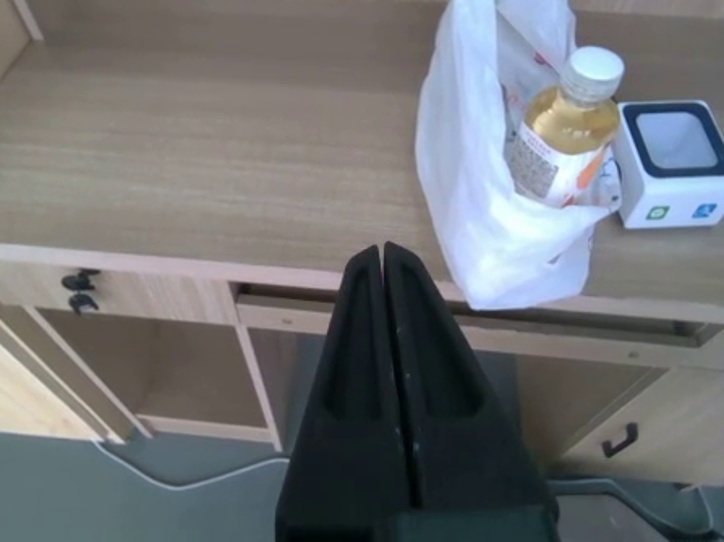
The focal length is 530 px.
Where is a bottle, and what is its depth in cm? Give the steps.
Location: (572, 120)
Endpoints: (529, 105), (608, 143)
Apparent size = sqrt((608 - 529)^2 + (143 - 105)^2) = 88 px
Actual size ≈ 6.6 cm
Distance = focal length * actual size / apparent size = 530 * 6.6 / 88 = 39.8 cm
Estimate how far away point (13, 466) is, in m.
1.136
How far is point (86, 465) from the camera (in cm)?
113.8
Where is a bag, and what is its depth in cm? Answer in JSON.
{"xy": [514, 241], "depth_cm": 38.4}
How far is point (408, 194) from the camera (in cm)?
54.0
